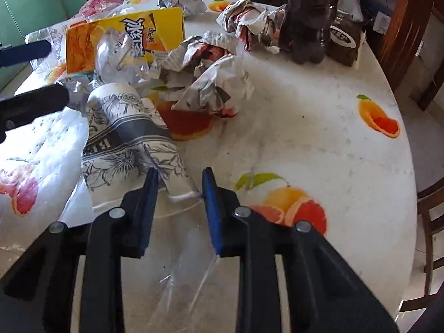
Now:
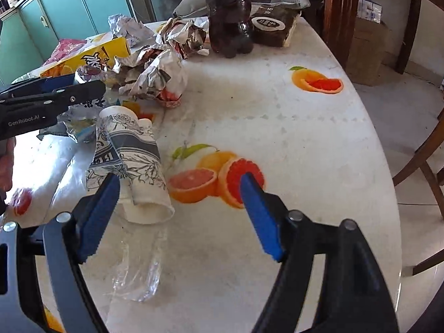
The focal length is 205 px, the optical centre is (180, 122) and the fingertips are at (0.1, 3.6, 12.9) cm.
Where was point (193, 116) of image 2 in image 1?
[261, 132]
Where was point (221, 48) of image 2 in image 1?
[291, 51]
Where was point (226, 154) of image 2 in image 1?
[297, 192]
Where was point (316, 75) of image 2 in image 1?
[379, 111]
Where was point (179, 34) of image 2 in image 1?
[255, 22]
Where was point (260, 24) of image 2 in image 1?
[333, 35]
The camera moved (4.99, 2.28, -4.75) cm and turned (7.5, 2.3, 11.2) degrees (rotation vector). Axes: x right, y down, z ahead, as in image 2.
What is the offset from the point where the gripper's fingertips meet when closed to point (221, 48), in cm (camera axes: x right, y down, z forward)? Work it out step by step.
In image 1: (291, 51)
Lens distortion: too large to triangulate
Depth ≈ 26.7 cm
Right of the camera ≈ 5.6 cm
Down from the camera ≈ -10.2 cm
From the fingertips = (right, down, depth) − fingertips = (5.6, -10.2, 26.7) − (0.1, 3.6, 12.9) = (5.5, -13.8, 13.8) cm
Between the fingers? no
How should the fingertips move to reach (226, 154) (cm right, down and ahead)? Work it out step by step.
In image 1: (297, 192)
Lens distortion: too large to triangulate
Depth ≈ 16.9 cm
Right of the camera = (x − centre x) × depth / focal length = (226 − 180) × 16.9 / 205 = 3.8 cm
Down from the camera = (y − centre y) × depth / focal length = (154 − 122) × 16.9 / 205 = 2.6 cm
From the fingertips = (right, down, depth) − fingertips = (3.8, 2.6, 16.9) − (0.1, 3.6, 12.9) = (3.7, -1.0, 4.0) cm
Between the fingers? no
